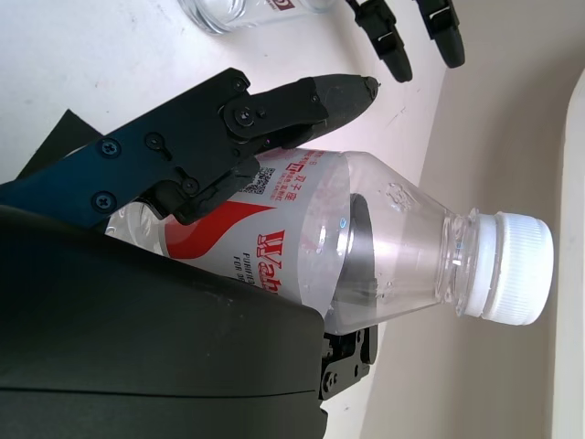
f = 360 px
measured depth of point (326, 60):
38.7 centimeters
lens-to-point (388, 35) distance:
38.4 centimeters
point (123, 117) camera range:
20.4 centimeters
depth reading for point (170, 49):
22.4 centimeters
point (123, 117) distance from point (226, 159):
15.3 centimeters
